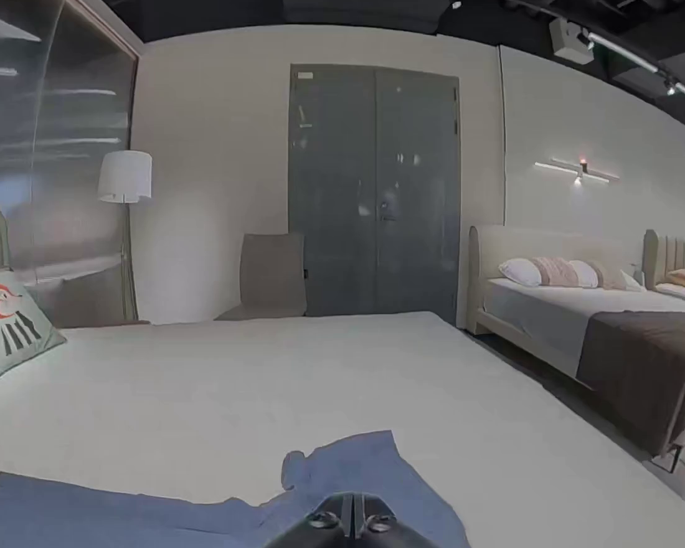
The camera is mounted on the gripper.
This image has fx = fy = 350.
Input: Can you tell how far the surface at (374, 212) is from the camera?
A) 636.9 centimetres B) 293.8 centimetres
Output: B
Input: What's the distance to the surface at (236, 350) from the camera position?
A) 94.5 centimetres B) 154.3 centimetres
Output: A
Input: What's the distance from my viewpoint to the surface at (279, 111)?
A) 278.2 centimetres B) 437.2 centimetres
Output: A
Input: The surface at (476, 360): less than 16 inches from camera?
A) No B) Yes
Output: A
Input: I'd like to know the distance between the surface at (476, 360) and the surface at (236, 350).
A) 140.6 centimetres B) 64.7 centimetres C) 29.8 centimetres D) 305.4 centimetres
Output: B
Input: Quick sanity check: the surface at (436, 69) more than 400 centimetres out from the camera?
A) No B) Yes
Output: A
